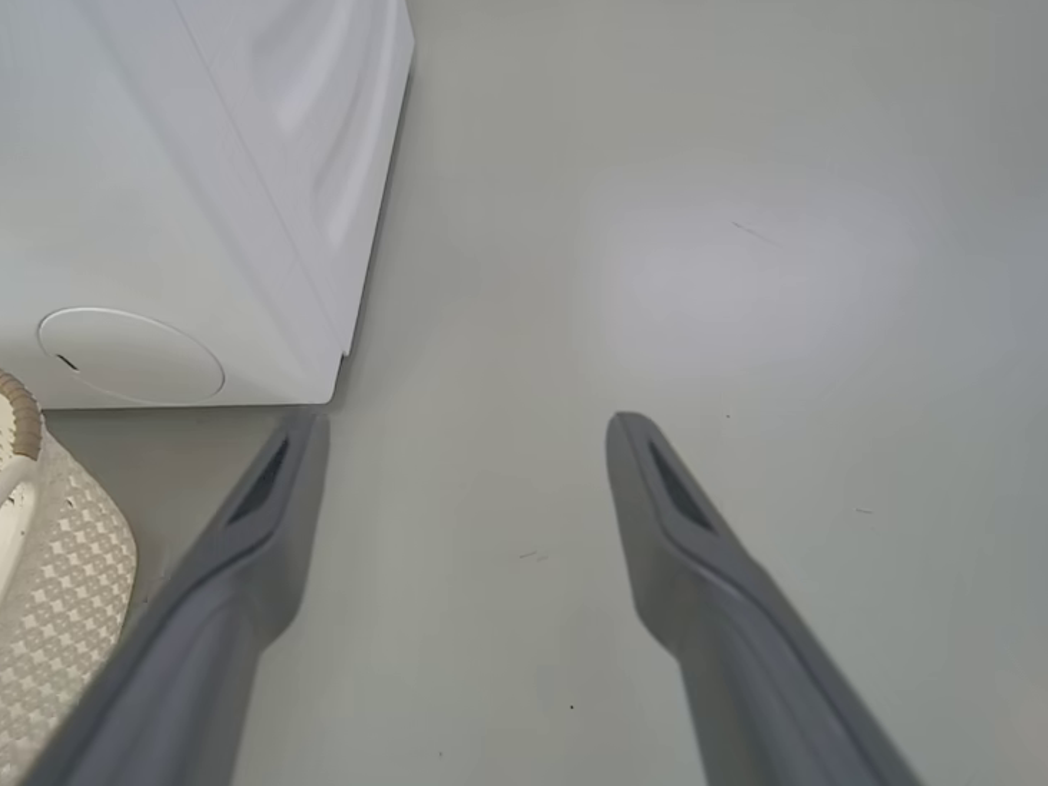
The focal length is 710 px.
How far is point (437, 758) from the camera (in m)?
0.325
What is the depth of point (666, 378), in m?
0.418
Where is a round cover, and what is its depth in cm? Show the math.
Pixel: (132, 355)
Opposite edges: (36, 329), (224, 386)
Span in pixels = √((224 - 36)² + (386 - 329)²) = 196 px
True span ≈ 10.8 cm
Distance = focal length × true span / span in pixels = 710 × 10.8 / 196 = 39.1 cm
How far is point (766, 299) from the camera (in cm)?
43.6
